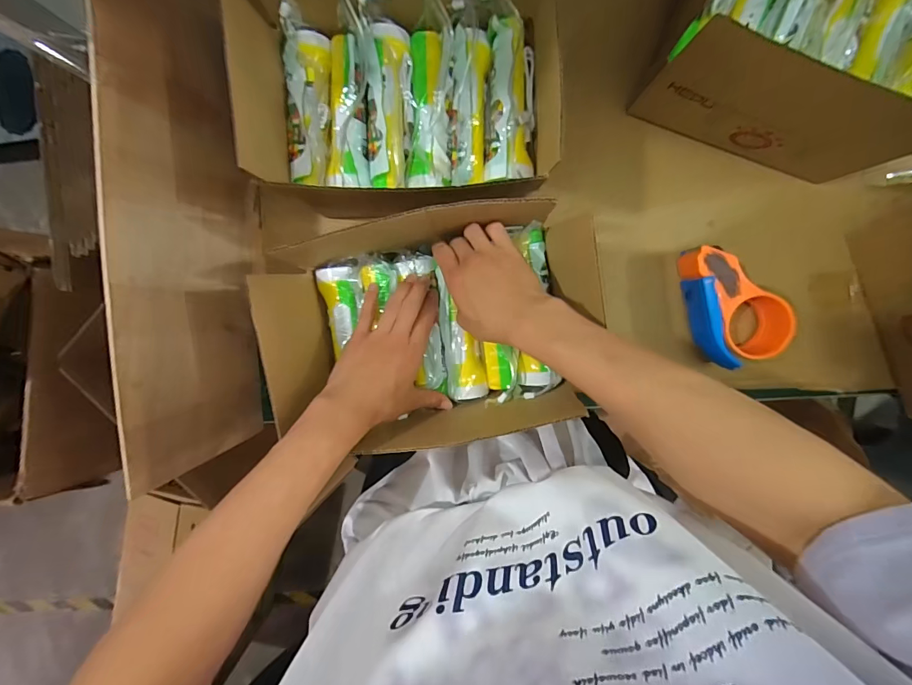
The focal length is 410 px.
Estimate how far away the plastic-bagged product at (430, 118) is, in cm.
43.6
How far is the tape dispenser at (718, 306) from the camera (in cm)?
52.2
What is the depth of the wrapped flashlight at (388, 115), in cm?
42.7
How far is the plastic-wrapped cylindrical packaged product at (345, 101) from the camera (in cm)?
43.2
